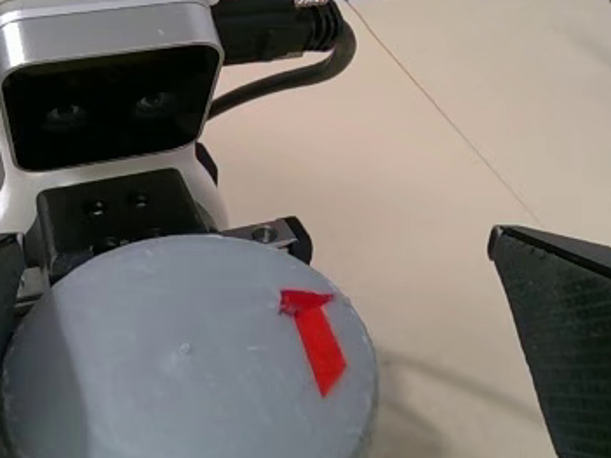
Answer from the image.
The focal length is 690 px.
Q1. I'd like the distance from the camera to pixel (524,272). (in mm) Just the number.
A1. 100

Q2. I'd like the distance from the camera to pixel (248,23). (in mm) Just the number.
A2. 139

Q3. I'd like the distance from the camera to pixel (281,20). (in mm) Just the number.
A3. 143

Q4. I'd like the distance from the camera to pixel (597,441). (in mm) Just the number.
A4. 83

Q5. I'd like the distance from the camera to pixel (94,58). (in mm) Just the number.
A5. 112

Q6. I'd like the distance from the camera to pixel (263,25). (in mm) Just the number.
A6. 141

